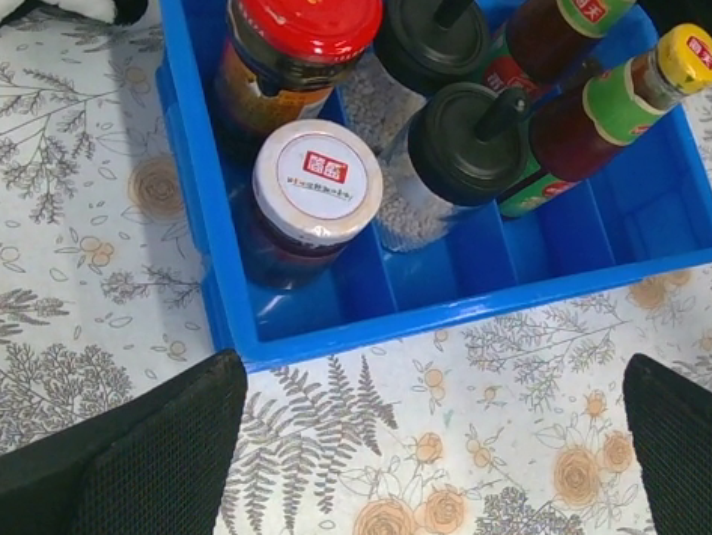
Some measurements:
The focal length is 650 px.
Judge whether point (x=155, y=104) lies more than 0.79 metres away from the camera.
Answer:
no
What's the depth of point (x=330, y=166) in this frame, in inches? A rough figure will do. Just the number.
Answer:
12
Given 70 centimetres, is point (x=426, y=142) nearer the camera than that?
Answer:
yes
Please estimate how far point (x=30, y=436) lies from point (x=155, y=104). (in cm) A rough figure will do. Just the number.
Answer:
19
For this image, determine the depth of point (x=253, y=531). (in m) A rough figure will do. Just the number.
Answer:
0.36
